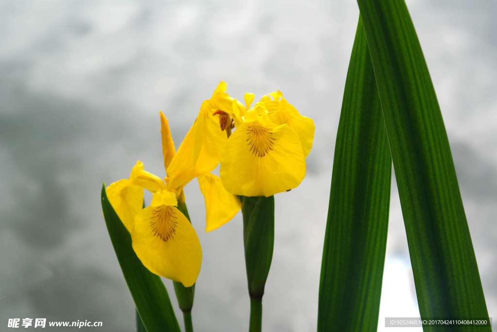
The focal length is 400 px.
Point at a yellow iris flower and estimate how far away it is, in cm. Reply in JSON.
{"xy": [158, 221], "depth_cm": 21.7}
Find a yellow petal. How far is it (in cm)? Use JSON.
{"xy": [197, 149], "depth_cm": 21.9}
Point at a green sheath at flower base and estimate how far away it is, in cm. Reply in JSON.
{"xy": [259, 244], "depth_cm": 21.0}
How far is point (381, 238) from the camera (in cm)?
25.7
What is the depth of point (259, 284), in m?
0.212
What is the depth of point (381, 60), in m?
0.185
